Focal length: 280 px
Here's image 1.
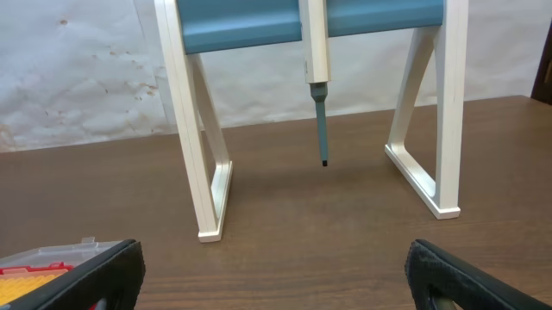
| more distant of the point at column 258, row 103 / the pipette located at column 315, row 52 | The point at column 258, row 103. |
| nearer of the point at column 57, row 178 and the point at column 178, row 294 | The point at column 178, row 294. |
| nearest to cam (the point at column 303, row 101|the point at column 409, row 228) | The point at column 409, row 228. |
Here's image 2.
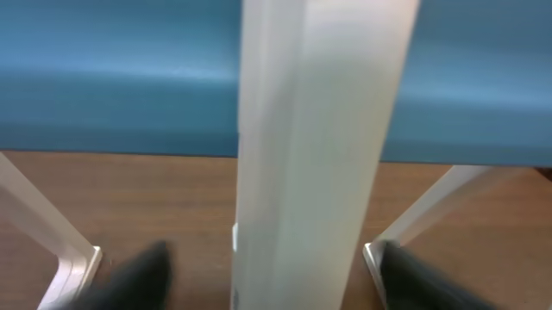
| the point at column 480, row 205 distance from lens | 391 mm. |
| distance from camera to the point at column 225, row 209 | 334 mm. |
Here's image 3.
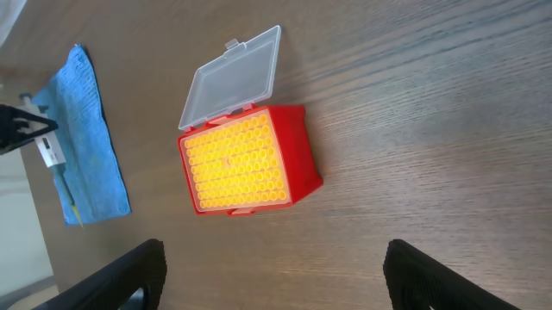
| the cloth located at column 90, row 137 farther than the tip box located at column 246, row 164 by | 272 mm. |
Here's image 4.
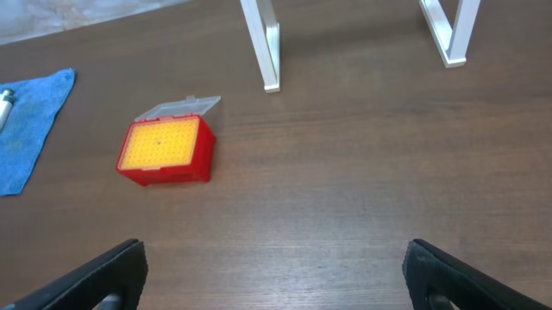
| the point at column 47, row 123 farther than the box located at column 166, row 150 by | 182 mm. |
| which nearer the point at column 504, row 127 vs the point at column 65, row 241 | The point at column 504, row 127. |
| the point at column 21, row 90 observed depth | 660 mm. |
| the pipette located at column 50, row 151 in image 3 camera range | 532 mm. |
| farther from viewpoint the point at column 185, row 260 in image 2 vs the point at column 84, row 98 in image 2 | The point at column 185, row 260 in image 2. |
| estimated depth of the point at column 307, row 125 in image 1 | 594 mm. |
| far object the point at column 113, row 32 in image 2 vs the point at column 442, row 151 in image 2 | The point at column 442, row 151 in image 2. |
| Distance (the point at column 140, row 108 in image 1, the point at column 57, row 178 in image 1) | 203 mm. |
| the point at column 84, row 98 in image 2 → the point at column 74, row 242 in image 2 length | 213 mm. |
